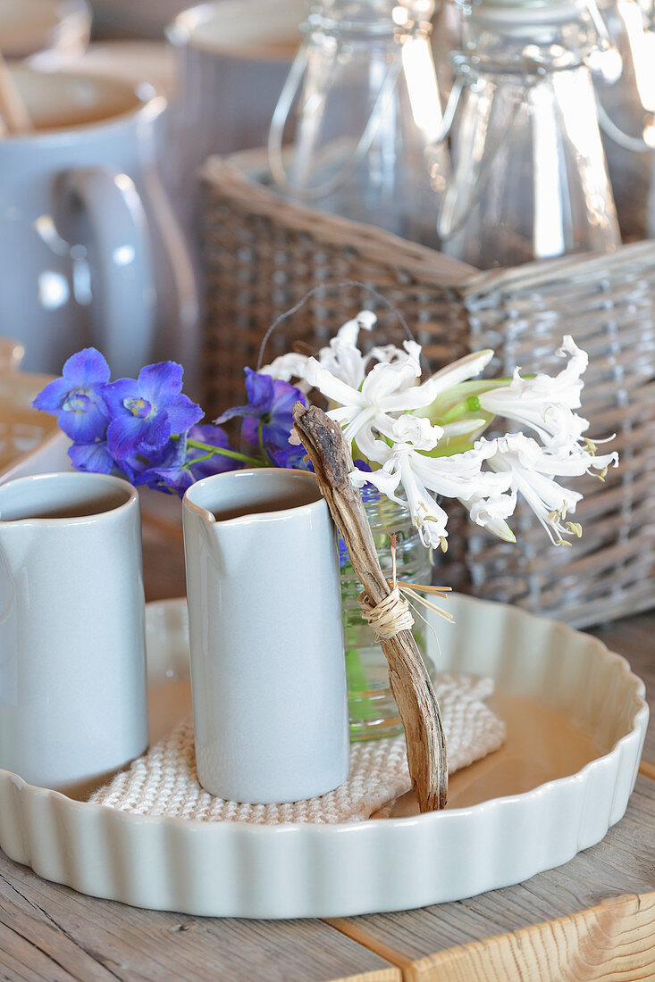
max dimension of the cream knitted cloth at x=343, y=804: 7.8 inches
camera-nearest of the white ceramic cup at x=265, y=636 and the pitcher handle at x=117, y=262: the white ceramic cup
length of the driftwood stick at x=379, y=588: 7.6 inches
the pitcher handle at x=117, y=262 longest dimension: 5.3 inches
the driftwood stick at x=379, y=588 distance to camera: 31.9 inches
